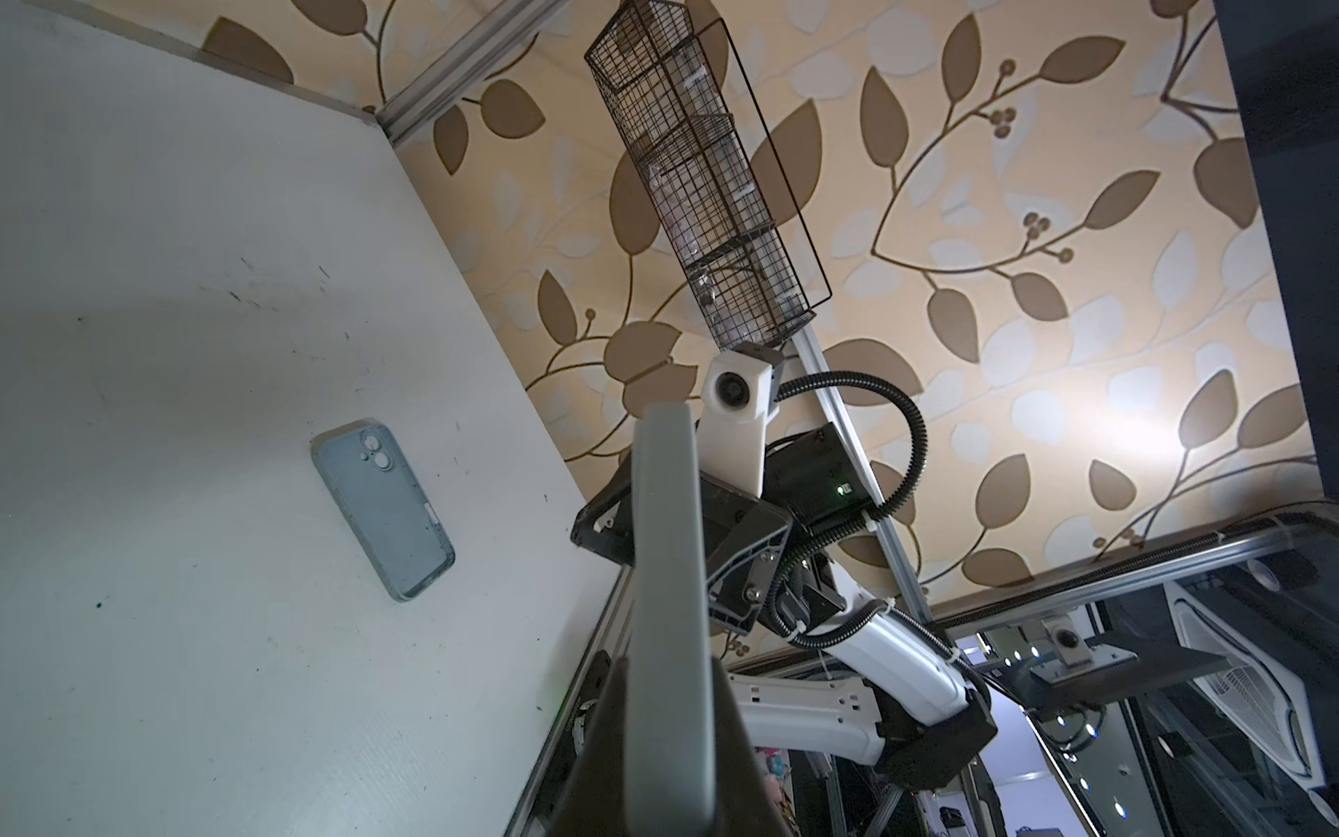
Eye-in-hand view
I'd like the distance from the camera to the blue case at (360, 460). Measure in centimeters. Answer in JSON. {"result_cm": 42.5}
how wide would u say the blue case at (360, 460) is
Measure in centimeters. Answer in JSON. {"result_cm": 7.1}
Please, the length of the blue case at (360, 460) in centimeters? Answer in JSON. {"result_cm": 15.6}
